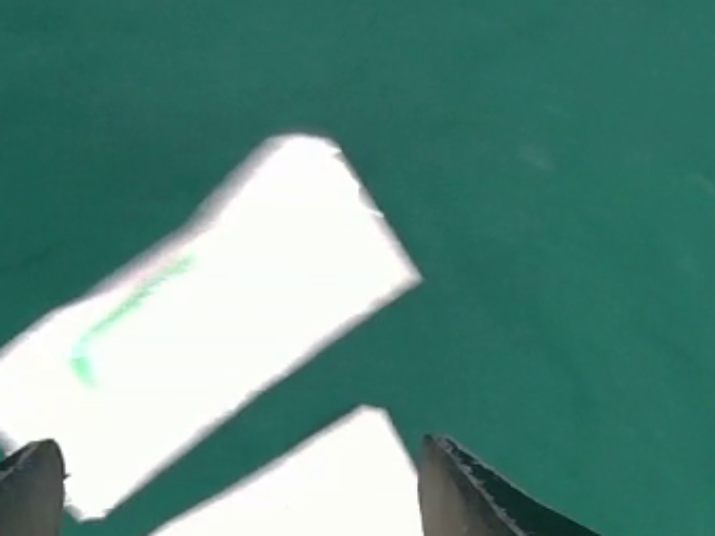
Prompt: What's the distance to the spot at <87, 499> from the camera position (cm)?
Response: 24.8 cm

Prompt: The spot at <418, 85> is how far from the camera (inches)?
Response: 10.0 in

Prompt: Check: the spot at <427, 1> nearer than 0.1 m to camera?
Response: nope

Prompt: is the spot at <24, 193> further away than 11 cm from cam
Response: yep

